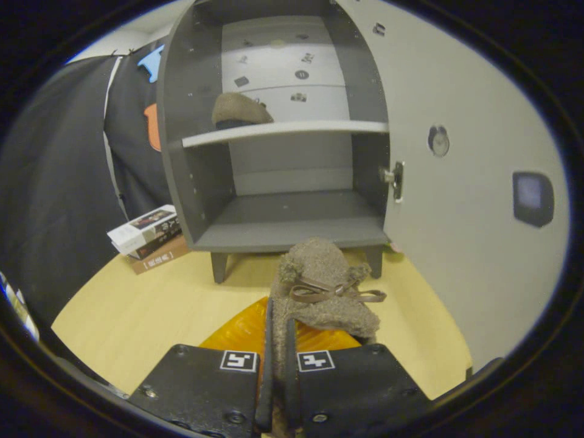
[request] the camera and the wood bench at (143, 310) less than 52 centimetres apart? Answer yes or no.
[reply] Yes.
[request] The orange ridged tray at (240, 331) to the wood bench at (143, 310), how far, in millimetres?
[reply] 321 millimetres
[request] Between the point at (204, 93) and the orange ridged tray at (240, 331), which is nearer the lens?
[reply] The orange ridged tray at (240, 331) is closer to the camera.
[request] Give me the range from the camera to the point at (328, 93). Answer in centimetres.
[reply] That's 42.4 centimetres.
